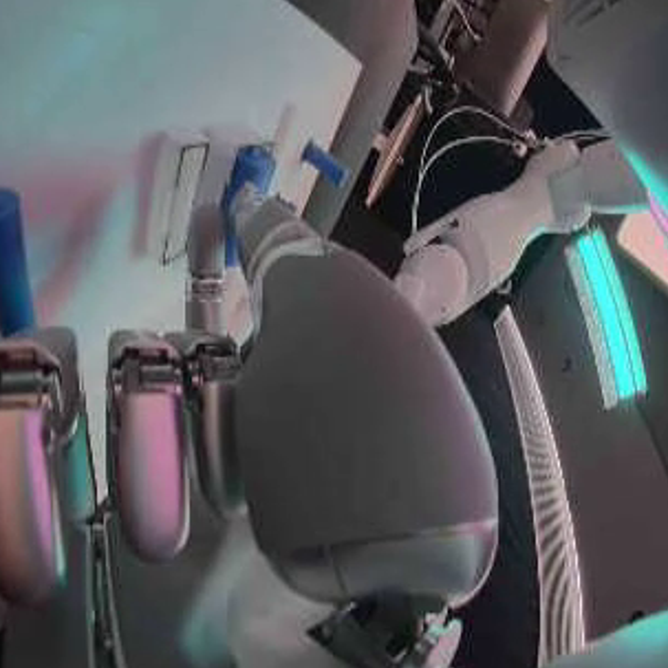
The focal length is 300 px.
> Is the distance from the camera to the surface at [263, 27] greater than the distance to the surface at [126, 316]? Answer yes or no.
no
> Is the distance from the camera to the surface at [91, 51] greater than the distance to the surface at [195, 109]? Answer yes or no.
no
> Compute the depth of the surface at [65, 270] in camera coordinates.
3.2 in
> depth from camera for the surface at [146, 117]
3.2 in
> quick q: the surface at [201, 51] under 2.4 in from the cam? Answer yes or no.
no
> Give an estimate of the distance between the surface at [126, 316] and the surface at [201, 51].
4.6 in
> Measure how far the surface at [195, 109] and the surface at [91, 51] are from each other.
2.2 in
